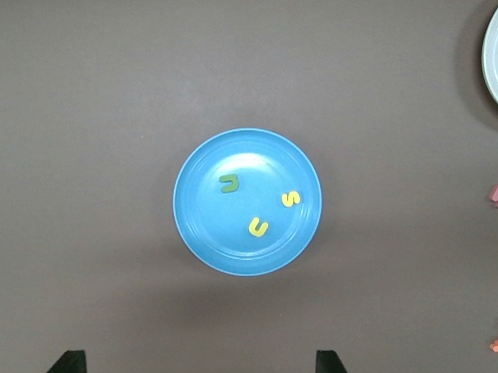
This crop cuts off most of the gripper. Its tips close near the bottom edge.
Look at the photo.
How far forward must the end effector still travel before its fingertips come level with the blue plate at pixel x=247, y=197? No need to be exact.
Around 38 centimeters.
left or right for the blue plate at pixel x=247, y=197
Right.
